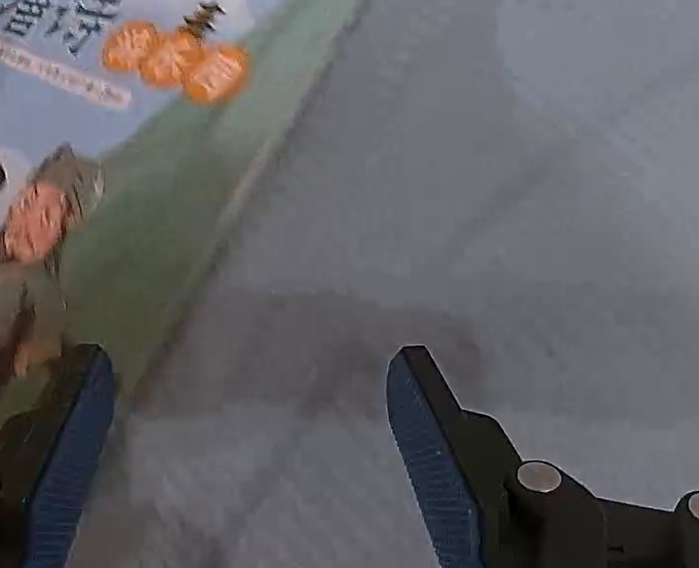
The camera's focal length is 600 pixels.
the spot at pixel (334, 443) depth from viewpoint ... 13.7 cm
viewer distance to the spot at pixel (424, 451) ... 10.1 cm
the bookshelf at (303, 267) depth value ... Not in view
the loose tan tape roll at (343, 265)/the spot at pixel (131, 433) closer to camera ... Not in this picture
